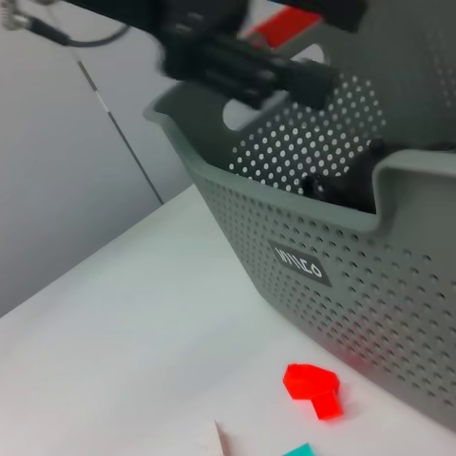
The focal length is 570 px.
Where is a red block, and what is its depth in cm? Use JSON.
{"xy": [312, 385], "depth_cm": 38.9}
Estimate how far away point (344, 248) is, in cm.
28.8
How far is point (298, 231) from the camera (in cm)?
31.9
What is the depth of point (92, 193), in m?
0.87
